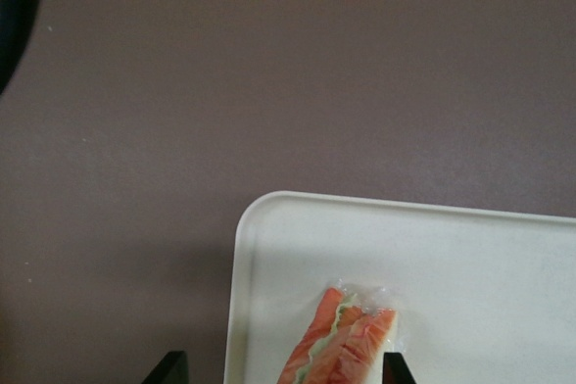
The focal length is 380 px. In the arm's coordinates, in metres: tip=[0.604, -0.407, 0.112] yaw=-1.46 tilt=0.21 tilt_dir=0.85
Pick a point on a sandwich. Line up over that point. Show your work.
Sandwich: pixel (331, 382)
Going straight down, the gripper lands at: (315, 318)
Offset right in the picture: about 0.016 m
Offset up in the picture: about -0.020 m
Picture right, in the arm's axes = (cos(yaw), sin(yaw)) = (cos(-1.46), sin(-1.46)) = (0.111, -0.994)
Picture up, in the arm's axes = (-sin(yaw), cos(yaw)) = (0.994, 0.111)
Move = offset right * picture right + offset up * picture up = 0.016 * (0.111, -0.994) + (-0.020) * (0.994, 0.111) = (-0.018, -0.018) m
Target = tip + move = (0.604, -0.407) + (-0.018, -0.018) = (0.586, -0.425) m
Length of the move = sqrt((-0.018)^2 + (-0.018)^2) = 0.025 m
Already lined up (within 0.02 m)? 0.025 >= 0.02, so no
